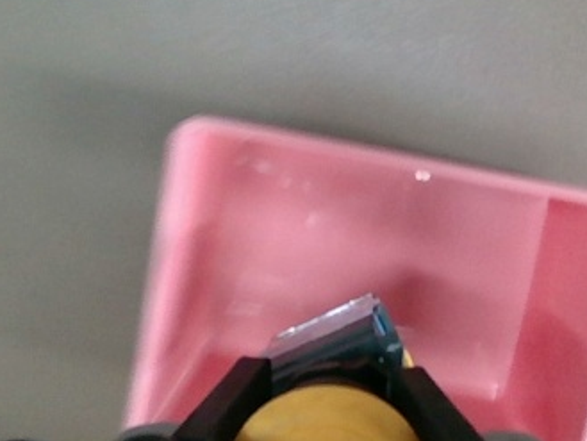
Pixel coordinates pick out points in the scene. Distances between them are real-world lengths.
Now find how far pixel (93,158) is from pixel (141,68).
4.0 centimetres

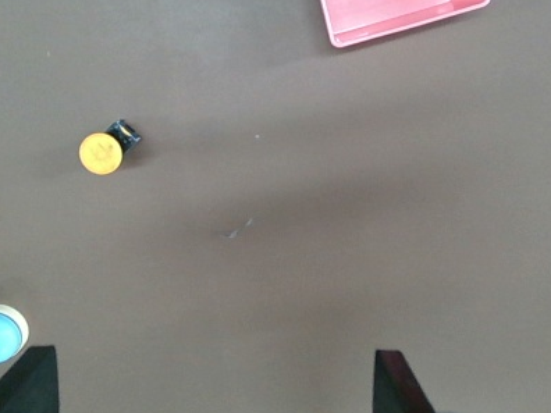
Now find how far pixel (509,248) is from pixel (326,187).
21.8 centimetres

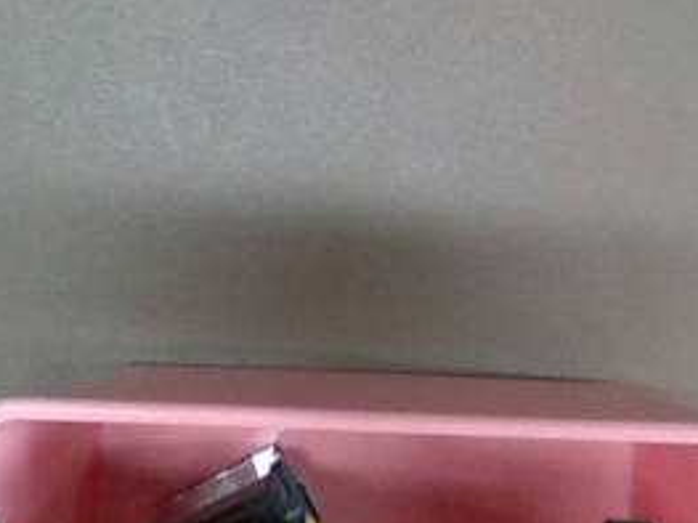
Now find how far pixel (264,444) is from pixel (3,3).
11.9 centimetres

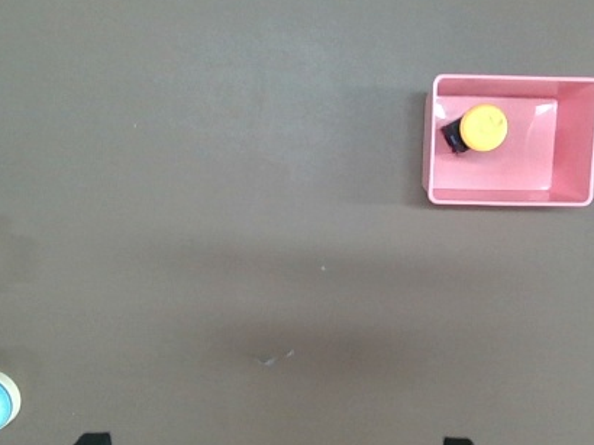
Now find how far pixel (233,48) is from pixel (231,6).
3.8 centimetres

